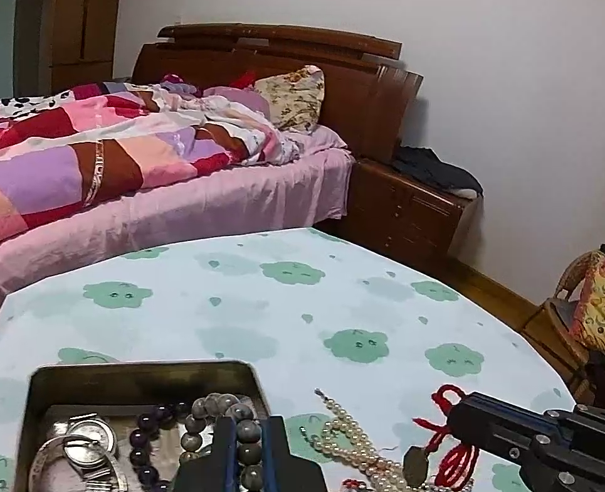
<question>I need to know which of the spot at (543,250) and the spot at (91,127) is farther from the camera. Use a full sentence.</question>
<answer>Measured from the camera, the farther of the spot at (543,250) and the spot at (91,127) is the spot at (543,250).</answer>
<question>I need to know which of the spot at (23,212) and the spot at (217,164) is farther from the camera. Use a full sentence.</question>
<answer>Measured from the camera, the farther of the spot at (23,212) and the spot at (217,164) is the spot at (217,164).</answer>
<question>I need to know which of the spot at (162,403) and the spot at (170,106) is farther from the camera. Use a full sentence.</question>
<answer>Measured from the camera, the farther of the spot at (162,403) and the spot at (170,106) is the spot at (170,106).</answer>
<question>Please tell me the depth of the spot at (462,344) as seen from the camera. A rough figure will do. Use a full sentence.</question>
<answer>The camera is separated from the spot at (462,344) by 38 centimeters.</answer>
